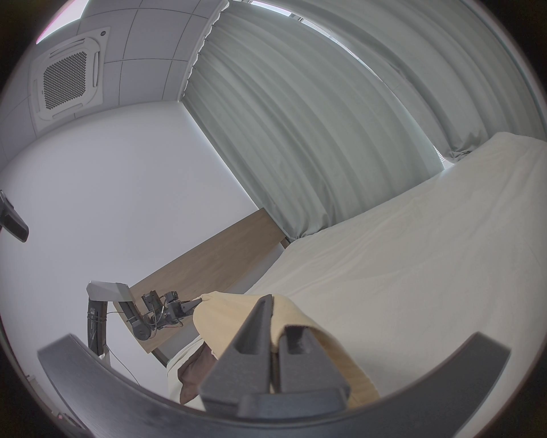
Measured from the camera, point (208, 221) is 123 centimeters away.
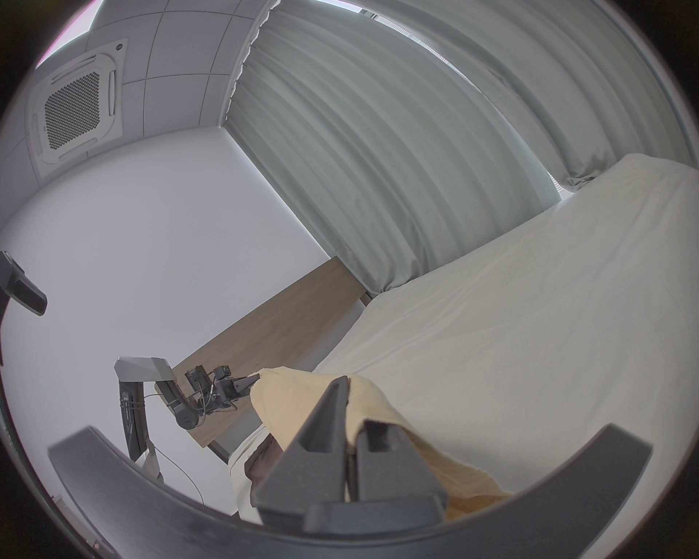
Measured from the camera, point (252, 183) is 147 centimeters away.
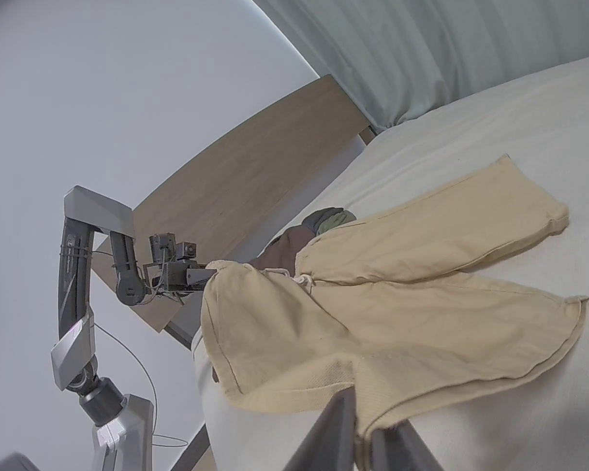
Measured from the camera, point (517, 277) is 18 centimeters away.
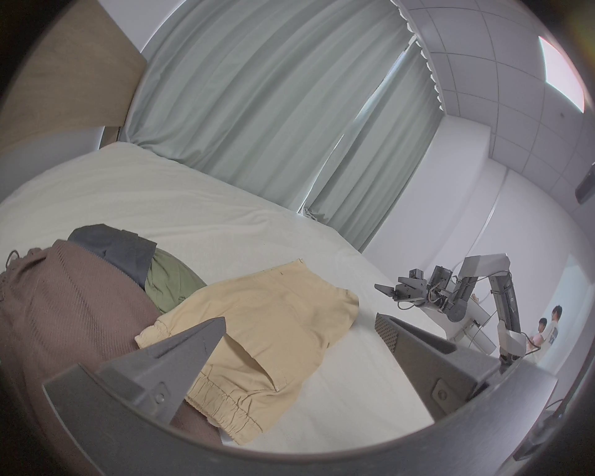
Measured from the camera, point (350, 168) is 140 centimeters away.
